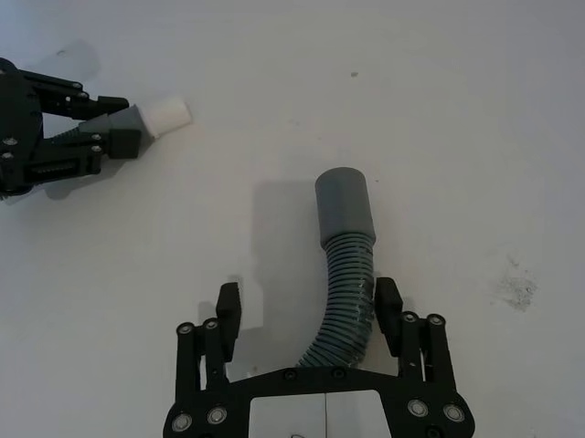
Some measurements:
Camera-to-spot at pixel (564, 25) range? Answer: About 25.6 cm.
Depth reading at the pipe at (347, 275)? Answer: 16.8 cm or so.
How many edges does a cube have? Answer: A cube has 12 edges.
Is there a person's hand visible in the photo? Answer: No, no person's hand is visible.
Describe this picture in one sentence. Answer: A black two-fingered gripper is over a grey ribbed hose with a smooth end on a pale, slightly marked surface, while another black gripper at the left holds a grey piece with a white tip.
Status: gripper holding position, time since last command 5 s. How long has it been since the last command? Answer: 5 s
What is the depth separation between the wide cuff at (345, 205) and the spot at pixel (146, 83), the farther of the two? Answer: Approximately 9.5 cm.
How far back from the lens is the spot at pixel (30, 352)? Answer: 19.7 cm or so.
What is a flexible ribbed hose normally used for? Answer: It is normally used to carry air, water or another fluid along a path that can bend.
